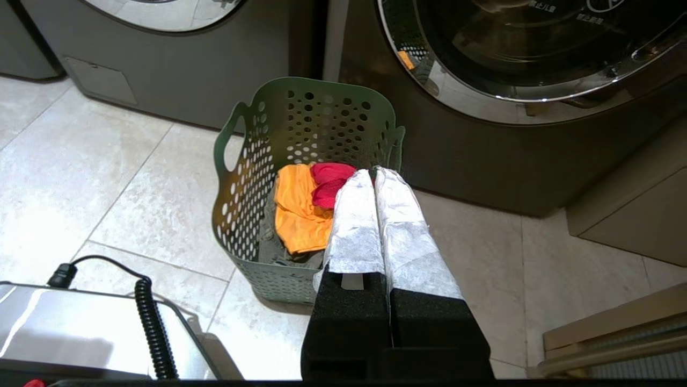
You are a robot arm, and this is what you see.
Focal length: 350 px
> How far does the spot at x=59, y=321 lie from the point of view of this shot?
44.7 cm.
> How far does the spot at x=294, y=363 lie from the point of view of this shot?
67.1 cm.
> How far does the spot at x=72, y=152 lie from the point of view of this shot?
86.3 cm.
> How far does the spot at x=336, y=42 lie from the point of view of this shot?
67.2 cm.
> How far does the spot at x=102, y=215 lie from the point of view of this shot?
78.3 cm.
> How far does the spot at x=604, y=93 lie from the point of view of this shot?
58.5 cm.
